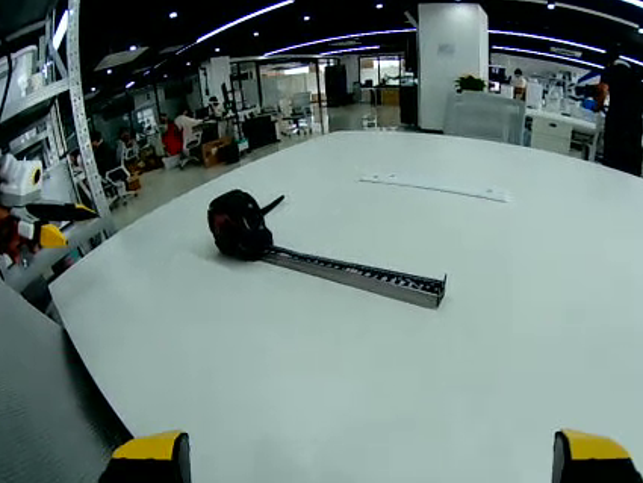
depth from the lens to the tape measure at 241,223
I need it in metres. Its depth is about 0.398 metres.
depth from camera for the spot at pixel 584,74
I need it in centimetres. Depth: 414.8 centimetres.
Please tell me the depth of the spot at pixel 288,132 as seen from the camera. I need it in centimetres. The depth is 562.2 centimetres.
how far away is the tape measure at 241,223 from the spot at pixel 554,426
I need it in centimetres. Around 39.0 centimetres.
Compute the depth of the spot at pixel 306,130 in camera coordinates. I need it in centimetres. About 552.6 centimetres.
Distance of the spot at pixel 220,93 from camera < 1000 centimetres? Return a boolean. True
